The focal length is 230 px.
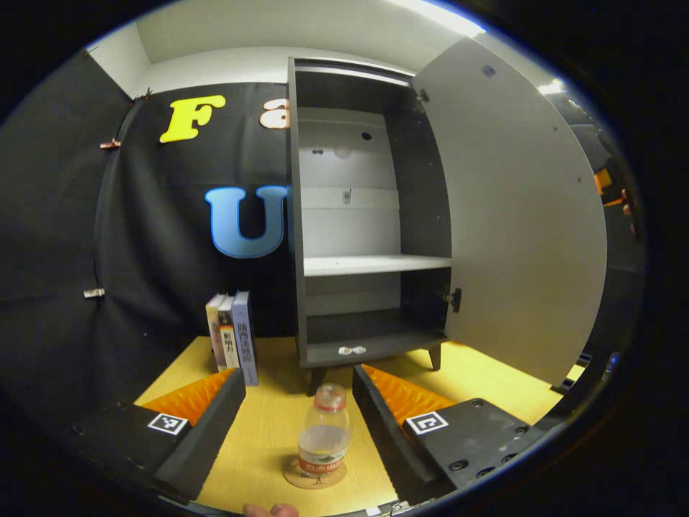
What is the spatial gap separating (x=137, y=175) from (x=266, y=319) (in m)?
0.880

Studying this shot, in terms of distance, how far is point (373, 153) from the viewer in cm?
74.1

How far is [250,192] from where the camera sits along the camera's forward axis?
0.794 metres

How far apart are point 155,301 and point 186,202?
1.531ft

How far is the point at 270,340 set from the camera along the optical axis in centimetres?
80.4

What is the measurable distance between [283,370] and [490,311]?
1.878 feet

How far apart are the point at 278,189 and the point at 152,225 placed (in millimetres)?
530

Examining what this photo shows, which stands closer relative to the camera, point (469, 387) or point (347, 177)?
point (469, 387)

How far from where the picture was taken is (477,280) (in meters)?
0.431

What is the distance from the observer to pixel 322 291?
72.5cm

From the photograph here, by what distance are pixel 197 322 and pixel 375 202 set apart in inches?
33.13

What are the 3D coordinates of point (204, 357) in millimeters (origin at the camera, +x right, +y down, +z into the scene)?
(-445, 373, 595)

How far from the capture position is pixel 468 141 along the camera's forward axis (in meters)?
0.388

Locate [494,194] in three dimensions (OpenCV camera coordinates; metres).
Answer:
(0.296, -0.138, 0.363)

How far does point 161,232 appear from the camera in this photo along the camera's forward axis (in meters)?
0.673

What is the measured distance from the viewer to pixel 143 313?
653 mm

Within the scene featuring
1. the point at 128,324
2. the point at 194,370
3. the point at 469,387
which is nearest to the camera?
the point at 469,387

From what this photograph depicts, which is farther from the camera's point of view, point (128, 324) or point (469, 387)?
point (128, 324)

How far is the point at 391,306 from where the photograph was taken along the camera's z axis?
777 millimetres

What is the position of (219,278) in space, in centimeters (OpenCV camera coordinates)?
(-46.1, 8.7, 77.5)

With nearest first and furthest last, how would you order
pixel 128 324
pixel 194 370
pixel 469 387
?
pixel 469 387
pixel 194 370
pixel 128 324

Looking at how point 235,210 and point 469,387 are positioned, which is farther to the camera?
point 235,210

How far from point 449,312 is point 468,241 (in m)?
0.198
